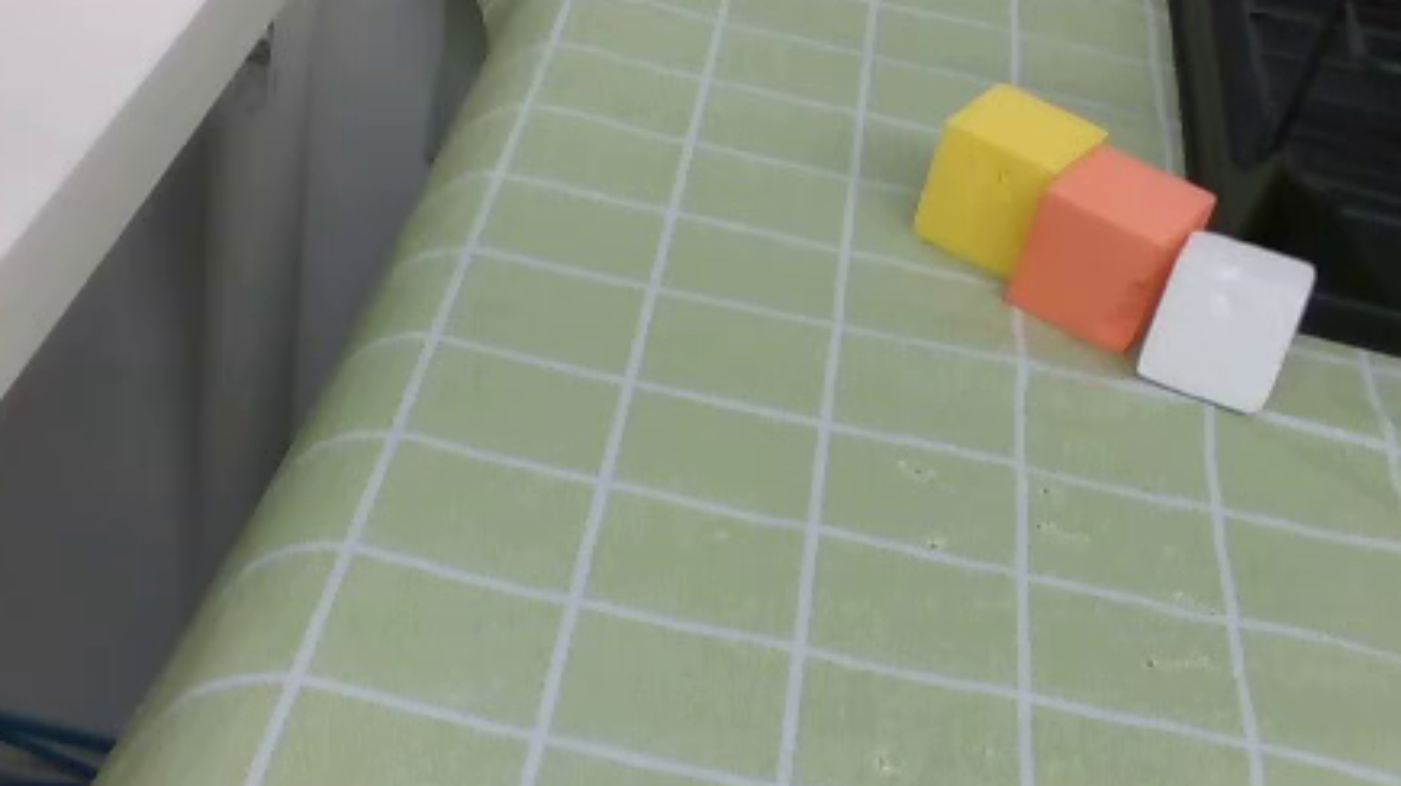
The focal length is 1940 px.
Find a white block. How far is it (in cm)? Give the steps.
Pixel: (1225, 330)
Edges: (1199, 398), (1252, 246)
Apparent span = √((1252 - 1199)² + (398 - 246)²) = 161 px
True span ≈ 4.1 cm
Depth = focal length · true span / apparent span = 1940 · 4.1 / 161 = 49.4 cm
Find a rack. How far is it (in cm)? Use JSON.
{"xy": [1373, 136], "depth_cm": 60.2}
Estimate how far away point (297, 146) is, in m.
0.80
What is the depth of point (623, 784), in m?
0.37
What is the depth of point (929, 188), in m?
0.54
